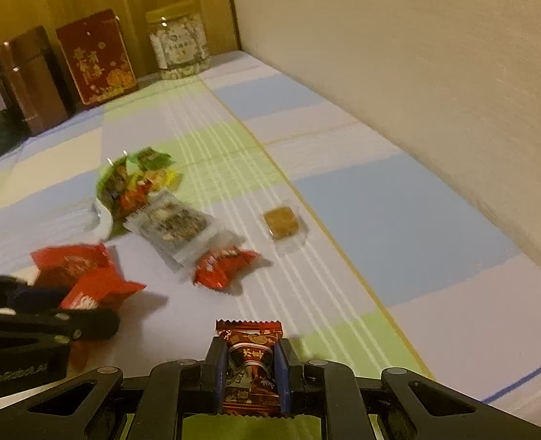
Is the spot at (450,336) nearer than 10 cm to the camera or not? Nope.
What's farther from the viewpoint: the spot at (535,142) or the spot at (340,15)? The spot at (340,15).
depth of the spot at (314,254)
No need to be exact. 24 cm.
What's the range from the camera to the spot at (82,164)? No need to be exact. 41 cm.
